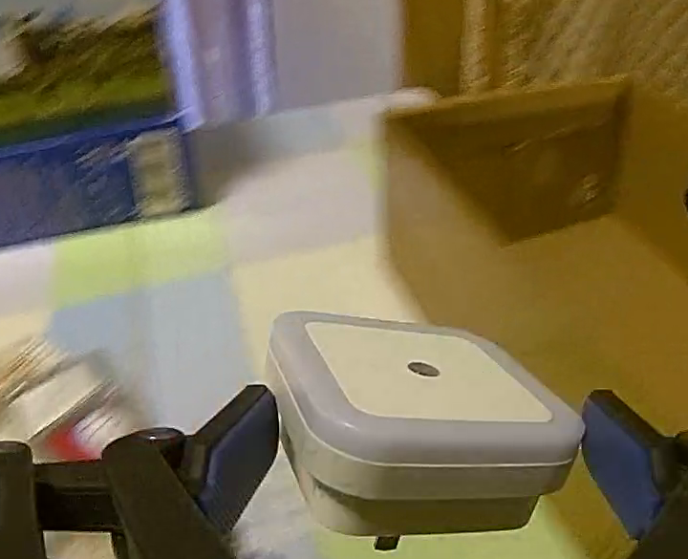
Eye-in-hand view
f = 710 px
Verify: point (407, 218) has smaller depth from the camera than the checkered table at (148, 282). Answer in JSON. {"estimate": true}
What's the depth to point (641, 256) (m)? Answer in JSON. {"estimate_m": 0.534}
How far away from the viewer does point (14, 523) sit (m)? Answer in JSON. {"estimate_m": 0.075}
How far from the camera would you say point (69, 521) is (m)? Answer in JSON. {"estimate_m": 0.093}
